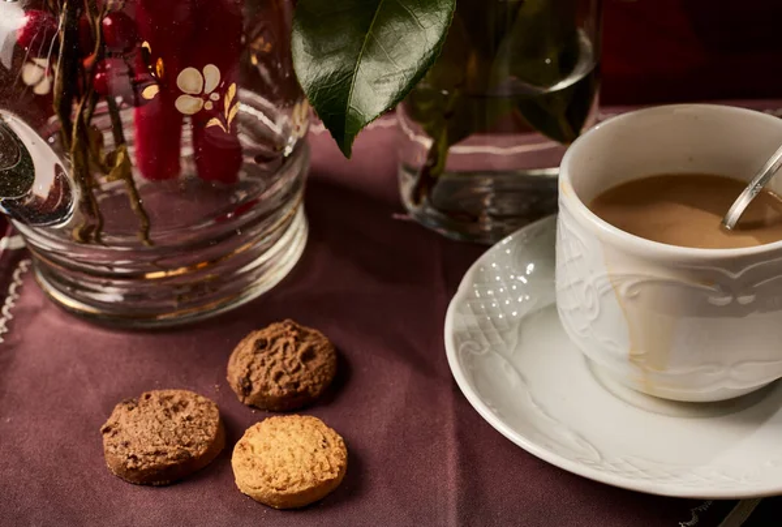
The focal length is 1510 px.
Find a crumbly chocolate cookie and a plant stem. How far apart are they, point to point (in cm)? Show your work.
Crumbly chocolate cookie: pixel (162, 436), depth ≈ 49.1 cm
Plant stem: pixel (129, 176), depth ≈ 52.0 cm
Offset in the image plane ≈ 8.7 cm
Depth offset = 52.0 − 49.1 = 2.9 cm
Distance = √(offset in the image plane² + depth offset²) = √(8.7² + 2.9²) = 9.2 cm
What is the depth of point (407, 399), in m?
0.516
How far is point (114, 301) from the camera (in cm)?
55.4
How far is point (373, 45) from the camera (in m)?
0.475
